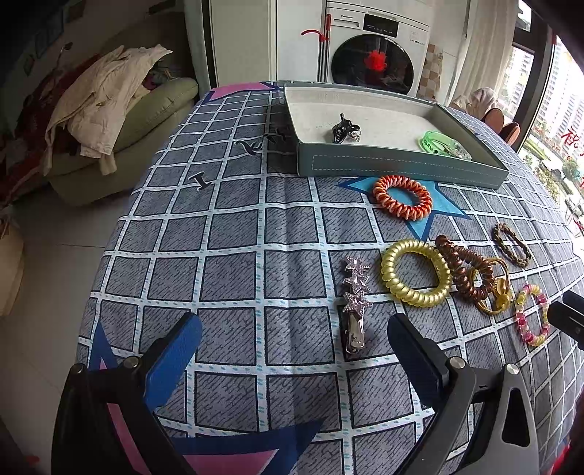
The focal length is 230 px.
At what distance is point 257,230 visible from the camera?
0.527 ft

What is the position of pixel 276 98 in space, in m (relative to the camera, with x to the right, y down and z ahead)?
(-0.032, -0.265, 0.328)

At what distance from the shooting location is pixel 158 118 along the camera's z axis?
633 mm

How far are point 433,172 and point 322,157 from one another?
123 mm

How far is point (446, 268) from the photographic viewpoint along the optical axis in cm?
13.6

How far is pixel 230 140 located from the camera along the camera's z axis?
0.239m

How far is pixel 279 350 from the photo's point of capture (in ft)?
0.377

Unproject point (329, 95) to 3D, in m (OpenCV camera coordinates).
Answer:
(0.056, -0.249, 0.299)

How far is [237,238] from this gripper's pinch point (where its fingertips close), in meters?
0.066

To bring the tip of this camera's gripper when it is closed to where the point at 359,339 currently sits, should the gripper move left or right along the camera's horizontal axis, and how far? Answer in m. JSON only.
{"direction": "right", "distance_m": 0.036}

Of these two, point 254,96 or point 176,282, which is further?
point 254,96

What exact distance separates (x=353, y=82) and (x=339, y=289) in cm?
134.8

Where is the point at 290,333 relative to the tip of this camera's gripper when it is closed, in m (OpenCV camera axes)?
(-0.002, 0.012, -0.010)

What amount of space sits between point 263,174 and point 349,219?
89 mm

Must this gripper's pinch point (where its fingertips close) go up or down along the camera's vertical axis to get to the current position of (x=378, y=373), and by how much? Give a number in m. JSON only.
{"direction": "down", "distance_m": 0.034}

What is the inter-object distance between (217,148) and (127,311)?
196 millimetres

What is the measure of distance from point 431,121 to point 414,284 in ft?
1.199

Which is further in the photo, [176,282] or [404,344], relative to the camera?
[176,282]

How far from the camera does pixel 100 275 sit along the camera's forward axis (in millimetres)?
133

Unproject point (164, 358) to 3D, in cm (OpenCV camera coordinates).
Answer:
(-5.0, 4.1, 6.8)

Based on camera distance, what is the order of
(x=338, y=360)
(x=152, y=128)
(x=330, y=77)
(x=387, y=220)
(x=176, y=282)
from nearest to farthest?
(x=338, y=360) → (x=176, y=282) → (x=387, y=220) → (x=152, y=128) → (x=330, y=77)

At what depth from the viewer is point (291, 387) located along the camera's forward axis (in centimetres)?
10.3

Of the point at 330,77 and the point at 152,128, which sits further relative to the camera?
the point at 330,77

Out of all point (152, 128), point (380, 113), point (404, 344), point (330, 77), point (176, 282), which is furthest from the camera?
point (330, 77)

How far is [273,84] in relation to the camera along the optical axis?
1.249 ft

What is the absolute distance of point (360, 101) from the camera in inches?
12.10
